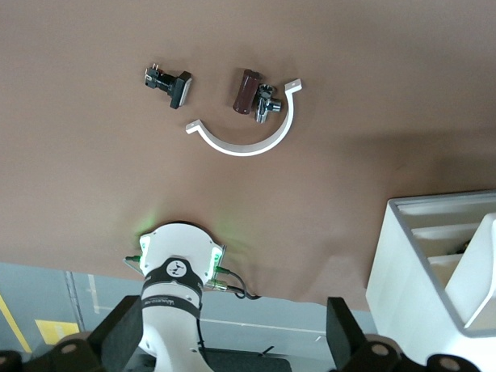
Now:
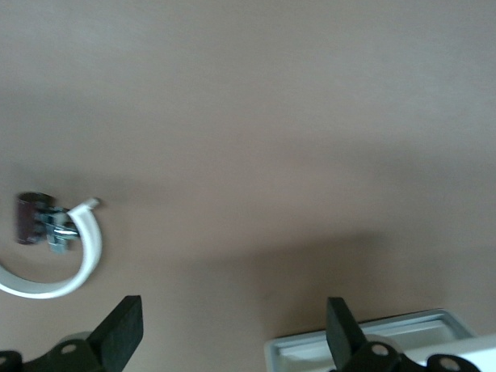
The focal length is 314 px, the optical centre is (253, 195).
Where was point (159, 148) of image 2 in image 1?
[365, 40]
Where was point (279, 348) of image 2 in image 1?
[397, 205]
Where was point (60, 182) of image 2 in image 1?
[275, 63]
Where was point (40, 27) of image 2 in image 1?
out of view
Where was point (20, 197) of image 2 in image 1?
[244, 73]
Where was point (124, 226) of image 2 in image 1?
[313, 105]
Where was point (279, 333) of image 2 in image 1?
[395, 195]
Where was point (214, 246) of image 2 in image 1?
[376, 126]
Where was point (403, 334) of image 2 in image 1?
[487, 203]
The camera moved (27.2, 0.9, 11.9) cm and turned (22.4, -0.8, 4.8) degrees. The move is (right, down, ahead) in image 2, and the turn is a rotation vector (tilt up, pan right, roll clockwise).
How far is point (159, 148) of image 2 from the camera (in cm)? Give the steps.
In image 1: (365, 40)
Lens distortion: small
With the camera's turn undone = (365, 40) rotated by (-22.4, 0.8, -4.8) degrees = (351, 165)
Disparity in x = 351 - 159 = 192 px
Pixels from centre = 351 - 253 = 98 px
Depth = (focal length * move right - pixels from centre * move ahead) / disparity = (314 * 27.2 - 98 * 11.9) / 192 = (8540.8 - 1166.2) / 192 = 7374.6 / 192 = 38.4 cm
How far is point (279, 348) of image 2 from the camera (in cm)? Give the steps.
In image 1: (397, 205)
Lens distortion: small
With the camera's turn undone = (397, 205) rotated by (-22.4, 0.8, -4.8) degrees = (421, 322)
Disparity in x = 421 - 279 = 142 px
Pixels from centre = 421 - 253 = 168 px
Depth = (focal length * move right - pixels from centre * move ahead) / disparity = (314 * 27.2 - 168 * 11.9) / 142 = (8540.8 - 1999.2) / 142 = 6541.6 / 142 = 46.1 cm
